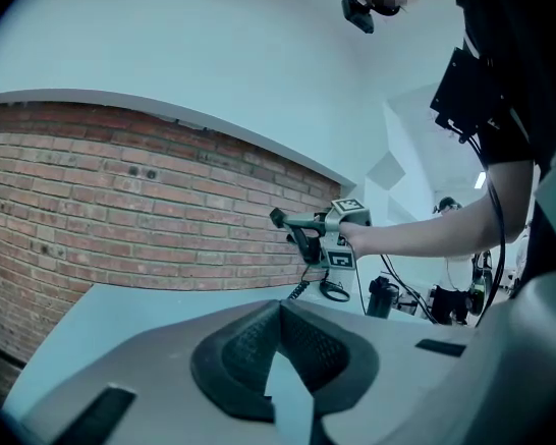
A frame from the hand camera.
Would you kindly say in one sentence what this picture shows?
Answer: A person reaches in from the right holding a device with square markers, in a room with a brick wall, seen from behind a dark gripper.
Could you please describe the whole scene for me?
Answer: A dark two-part gripper is at the bottom centre of this wide-angle view, above a pale surface. On the right, a person in dark clothing reaches out an arm and holds a grey and black device with square black-and-white markers on it. Behind them are a red brick wall and plain pale walls, with cables and some dark equipment towards the right.
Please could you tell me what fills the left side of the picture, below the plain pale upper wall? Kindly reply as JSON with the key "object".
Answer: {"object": "brick wall"}
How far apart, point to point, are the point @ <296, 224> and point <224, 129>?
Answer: 0.494 m
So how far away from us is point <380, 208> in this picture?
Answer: 1.017 m
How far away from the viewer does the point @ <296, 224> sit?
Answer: 0.339 m
